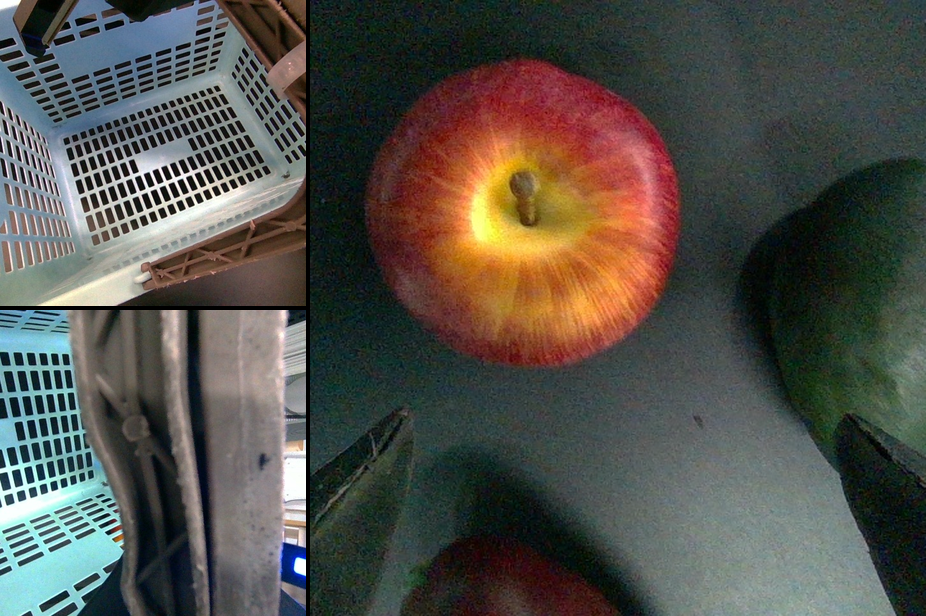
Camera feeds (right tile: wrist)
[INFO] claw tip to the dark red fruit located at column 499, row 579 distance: 8.2 centimeters
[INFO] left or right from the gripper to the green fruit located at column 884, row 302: Right
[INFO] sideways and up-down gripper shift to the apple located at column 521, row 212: Left: 2.3 centimeters, up: 2.9 centimeters
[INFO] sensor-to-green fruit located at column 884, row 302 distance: 13.0 centimeters
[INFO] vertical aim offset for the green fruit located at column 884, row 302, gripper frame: Up: 0.7 centimeters
